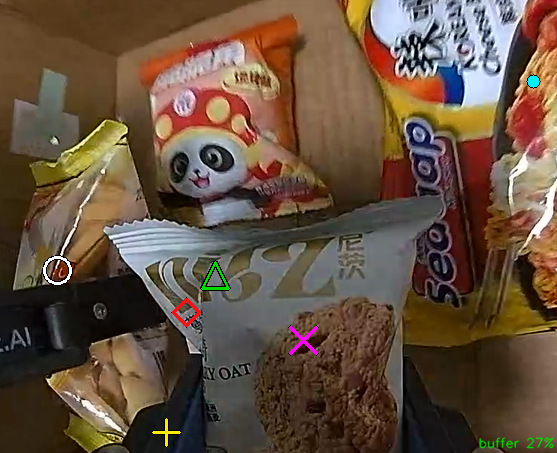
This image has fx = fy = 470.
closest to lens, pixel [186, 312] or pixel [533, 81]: Pixel [186, 312].
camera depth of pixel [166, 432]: 8.4 cm.
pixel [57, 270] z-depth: 15.8 cm.
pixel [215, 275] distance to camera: 10.5 cm.
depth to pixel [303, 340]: 9.5 cm.
